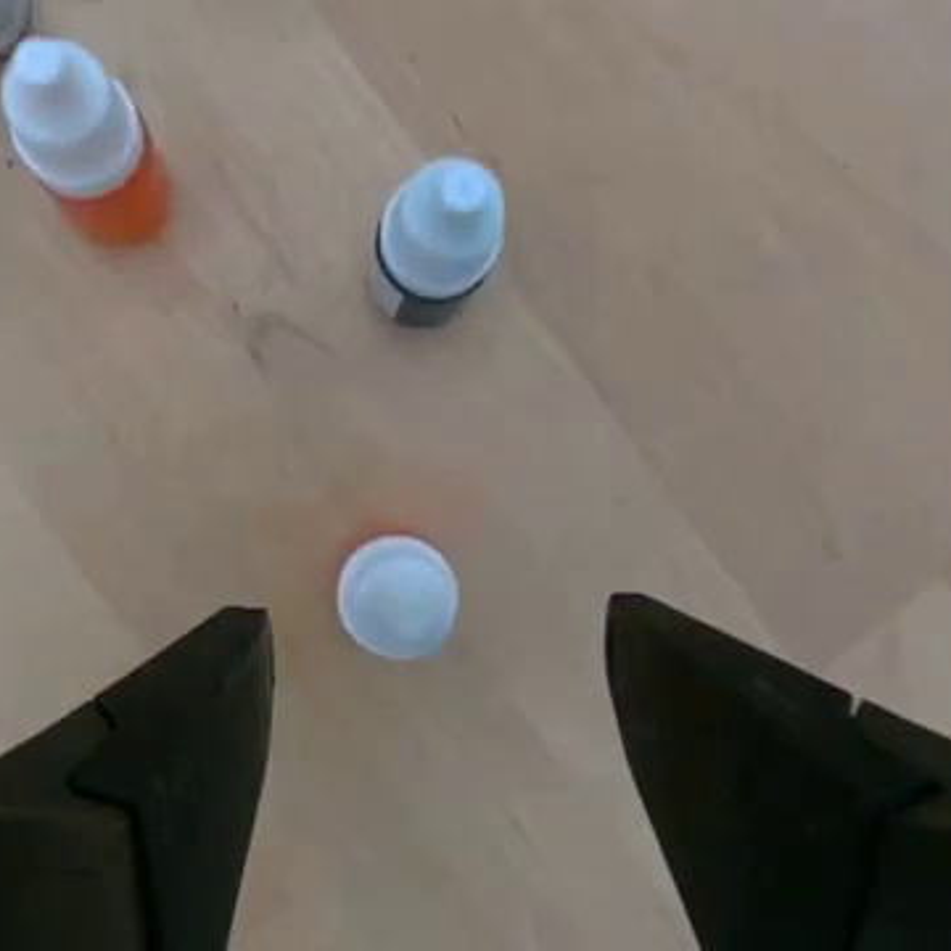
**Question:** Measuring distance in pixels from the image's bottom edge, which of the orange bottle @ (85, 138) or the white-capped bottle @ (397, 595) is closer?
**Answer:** the white-capped bottle

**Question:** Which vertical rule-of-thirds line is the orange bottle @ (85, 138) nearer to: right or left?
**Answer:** left

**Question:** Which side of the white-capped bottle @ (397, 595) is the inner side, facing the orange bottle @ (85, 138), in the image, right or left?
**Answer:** left

